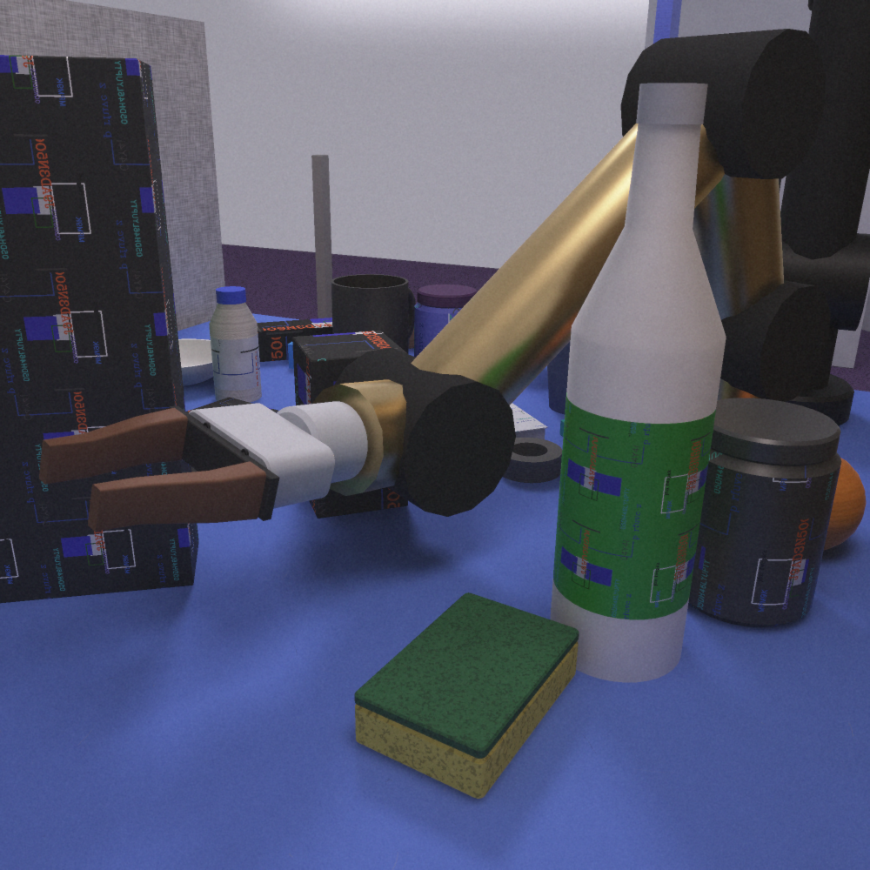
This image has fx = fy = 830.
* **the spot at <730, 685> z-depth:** 448 mm
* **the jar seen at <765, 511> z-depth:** 467 mm
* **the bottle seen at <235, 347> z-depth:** 853 mm
